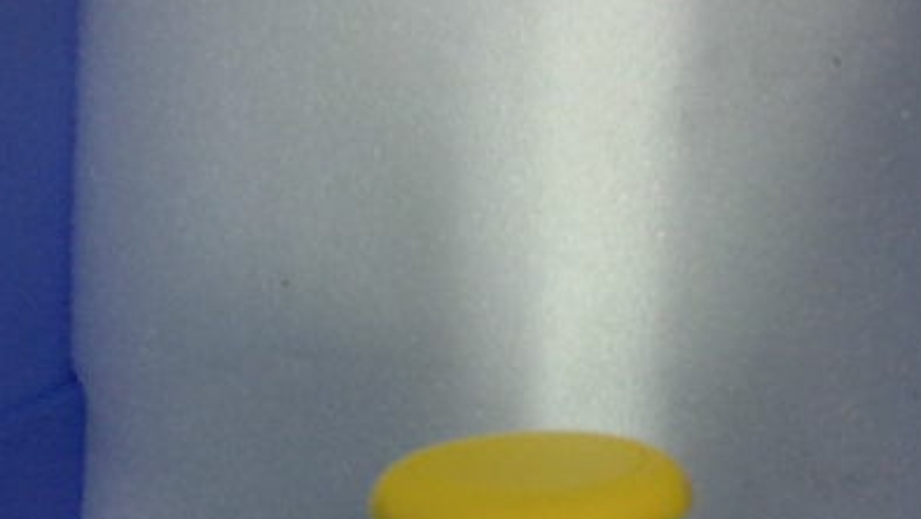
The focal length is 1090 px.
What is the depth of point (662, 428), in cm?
17.9
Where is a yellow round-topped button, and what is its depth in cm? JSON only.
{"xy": [510, 508], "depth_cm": 14.3}
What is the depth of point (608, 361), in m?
0.178
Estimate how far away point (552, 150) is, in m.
0.176
